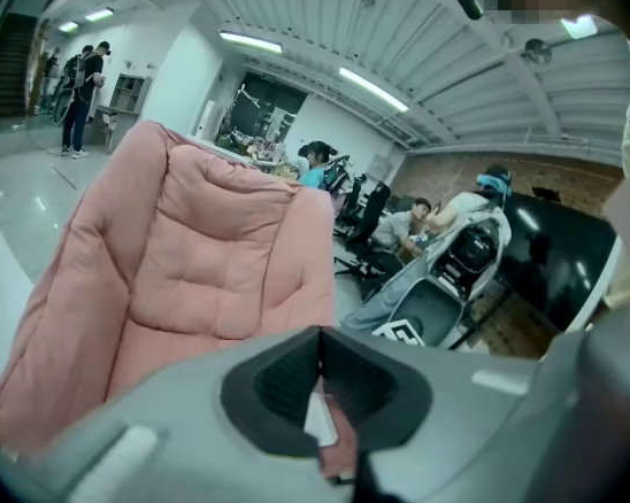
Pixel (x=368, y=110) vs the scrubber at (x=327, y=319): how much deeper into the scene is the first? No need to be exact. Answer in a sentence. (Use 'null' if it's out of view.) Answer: null
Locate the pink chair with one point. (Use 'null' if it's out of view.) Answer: (x=192, y=262)
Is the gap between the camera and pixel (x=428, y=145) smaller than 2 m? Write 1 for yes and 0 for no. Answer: 0
